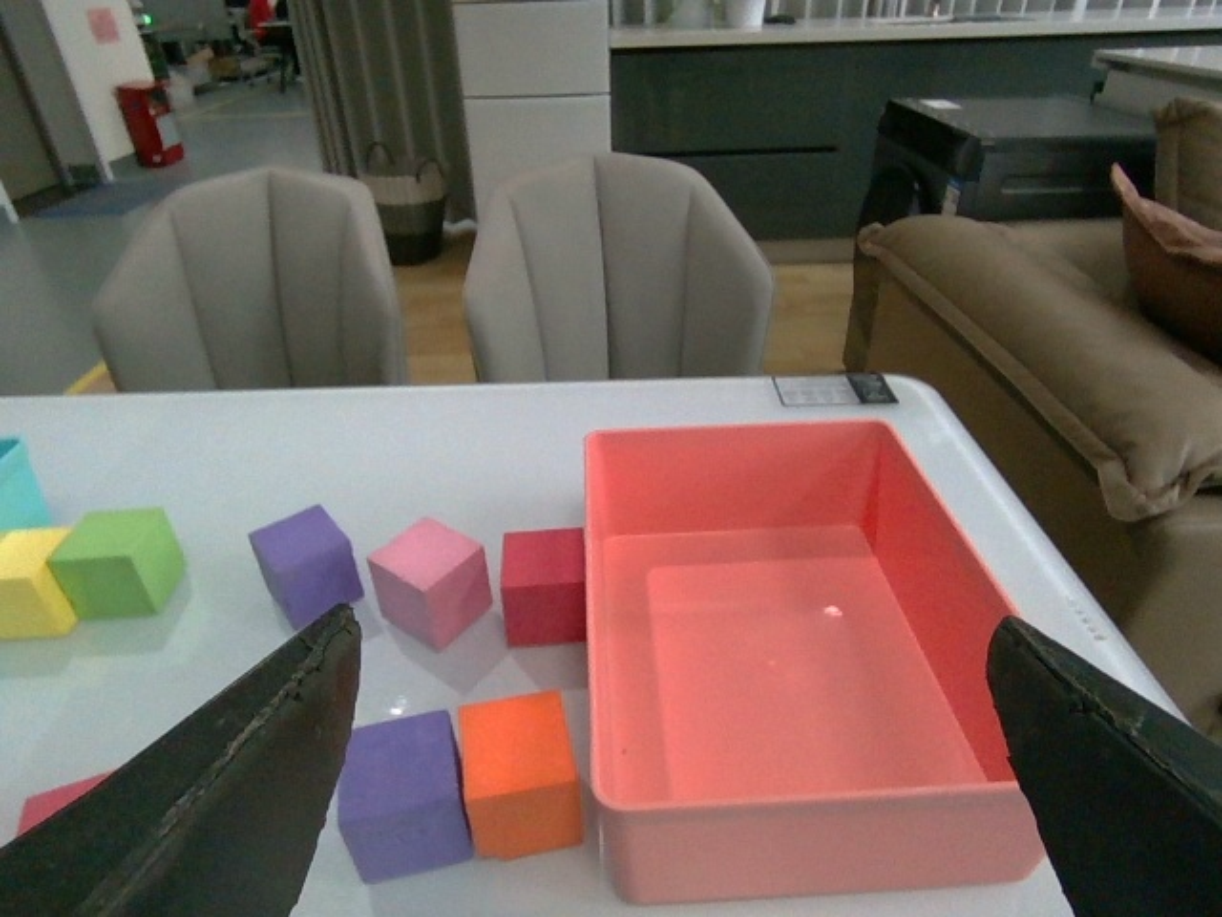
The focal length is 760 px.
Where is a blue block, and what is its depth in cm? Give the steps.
Location: (405, 826)
Endpoints: (384, 723), (415, 871)
Apparent span = √((415 − 384)² + (871 − 723)²) = 151 px
Real span ≈ 8.0 cm
Distance = focal length × real span ÷ apparent span = 760 × 8.0 ÷ 151 = 40.3 cm
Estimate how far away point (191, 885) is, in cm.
6.7
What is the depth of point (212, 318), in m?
1.202
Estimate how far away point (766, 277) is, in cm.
116.8
